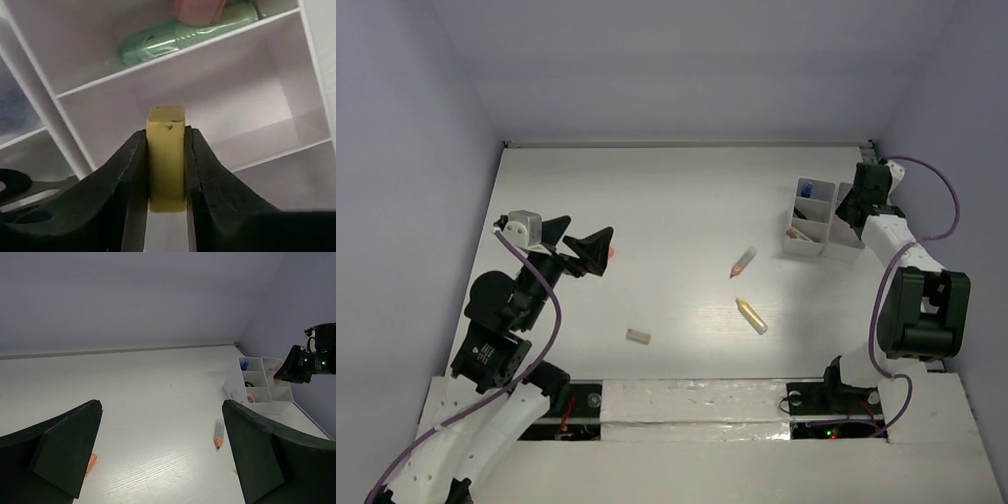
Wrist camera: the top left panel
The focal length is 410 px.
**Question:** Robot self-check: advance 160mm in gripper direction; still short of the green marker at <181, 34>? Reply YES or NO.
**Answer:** NO.

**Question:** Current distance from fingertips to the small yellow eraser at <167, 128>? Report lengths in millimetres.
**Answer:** 17mm.

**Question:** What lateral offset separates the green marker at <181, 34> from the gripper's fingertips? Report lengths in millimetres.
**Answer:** 5mm right.

